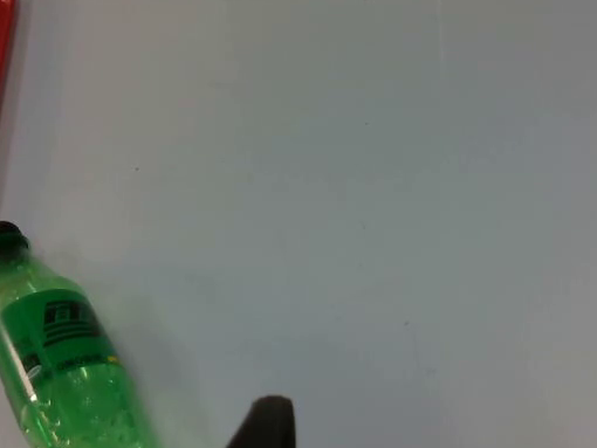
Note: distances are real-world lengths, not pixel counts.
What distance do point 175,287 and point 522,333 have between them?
0.23 meters

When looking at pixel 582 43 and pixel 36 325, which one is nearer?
pixel 36 325

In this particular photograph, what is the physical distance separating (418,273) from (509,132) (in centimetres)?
17.0

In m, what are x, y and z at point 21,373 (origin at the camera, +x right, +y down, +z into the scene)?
(-0.146, 0.080, 0.384)

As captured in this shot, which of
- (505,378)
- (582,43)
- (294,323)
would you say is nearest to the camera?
(505,378)

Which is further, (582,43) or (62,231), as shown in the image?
(582,43)

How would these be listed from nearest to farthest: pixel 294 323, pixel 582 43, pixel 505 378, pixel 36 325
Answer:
pixel 36 325 < pixel 505 378 < pixel 294 323 < pixel 582 43

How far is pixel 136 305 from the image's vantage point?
0.48 m

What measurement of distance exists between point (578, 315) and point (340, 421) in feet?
0.57

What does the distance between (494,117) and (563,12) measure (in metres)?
0.18

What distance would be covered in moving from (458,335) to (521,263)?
7.8 cm

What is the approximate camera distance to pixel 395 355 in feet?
1.46

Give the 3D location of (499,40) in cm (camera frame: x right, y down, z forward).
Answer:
(18.7, -17.1, 66.9)

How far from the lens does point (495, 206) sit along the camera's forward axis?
52.7cm

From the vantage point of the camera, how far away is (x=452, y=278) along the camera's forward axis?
48.2 cm

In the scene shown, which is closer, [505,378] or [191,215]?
[505,378]

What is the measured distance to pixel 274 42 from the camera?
677 millimetres

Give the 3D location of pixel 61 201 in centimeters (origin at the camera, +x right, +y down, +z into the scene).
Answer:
(-17.7, -1.6, 54.5)

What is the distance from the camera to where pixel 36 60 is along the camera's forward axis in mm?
668

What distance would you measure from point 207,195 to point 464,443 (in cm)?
26.2

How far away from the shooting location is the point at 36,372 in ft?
1.25

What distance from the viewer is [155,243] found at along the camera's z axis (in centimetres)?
51.4

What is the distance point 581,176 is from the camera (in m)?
0.55
